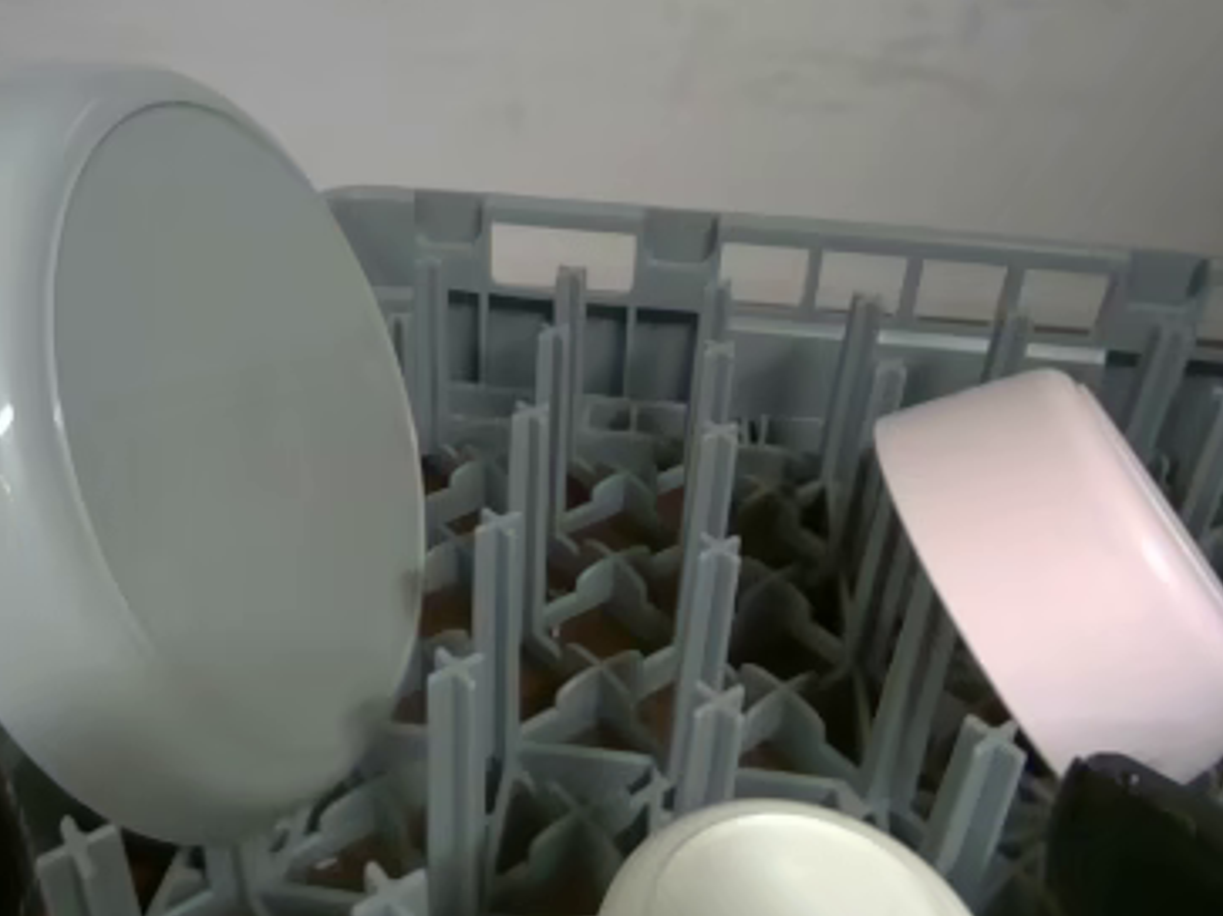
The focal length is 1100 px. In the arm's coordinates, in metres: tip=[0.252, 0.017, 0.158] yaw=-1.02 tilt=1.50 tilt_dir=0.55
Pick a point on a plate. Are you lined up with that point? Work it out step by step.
Plate: at (146, 442)
Going straight down, the gripper lands: below the image
Offset right in the image ≈ -0.078 m
Offset up in the image ≈ 0.118 m
Image right, in the arm's axes = (cos(yaw), sin(yaw)) = (cos(-1.02), sin(-1.02)) = (0.523, -0.852)
Image up, in the arm's axes = (-sin(yaw), cos(yaw)) = (0.852, 0.523)
Move = offset right × image right + offset up × image up = -0.078 × (0.523, -0.852) + 0.118 × (0.852, 0.523) = (0.060, 0.128) m
Target = tip + move = (0.252, 0.017) + (0.060, 0.128) = (0.312, 0.145) m
Length of the move = √(0.060² + 0.128²) = 0.141 m
Lined up (within 0.02 m)? 0.141 ≥ 0.02, so no
